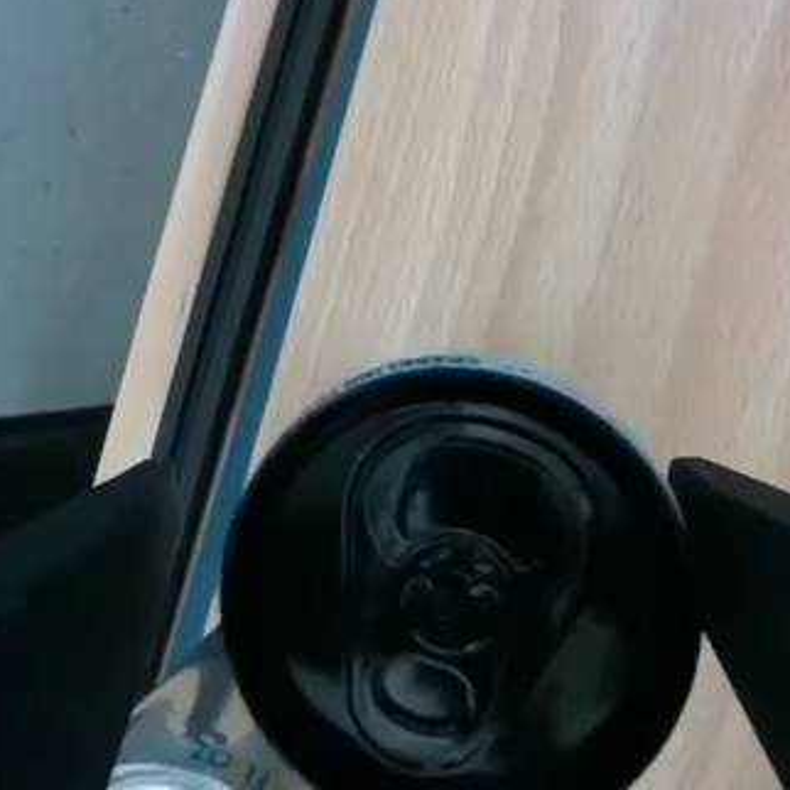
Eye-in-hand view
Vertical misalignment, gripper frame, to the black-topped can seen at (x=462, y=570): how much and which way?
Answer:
A correction of 0.3 centimeters down.
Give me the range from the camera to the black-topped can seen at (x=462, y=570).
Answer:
Roughly 9.8 centimeters.
